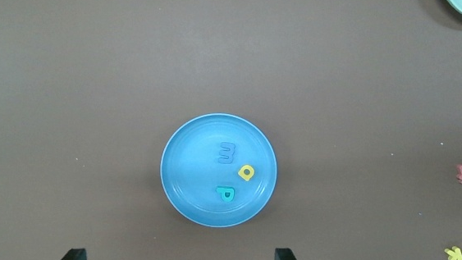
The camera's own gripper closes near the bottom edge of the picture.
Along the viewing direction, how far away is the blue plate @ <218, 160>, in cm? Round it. 56 centimetres or so.
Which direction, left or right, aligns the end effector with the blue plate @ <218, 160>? Pretty sure it's right.
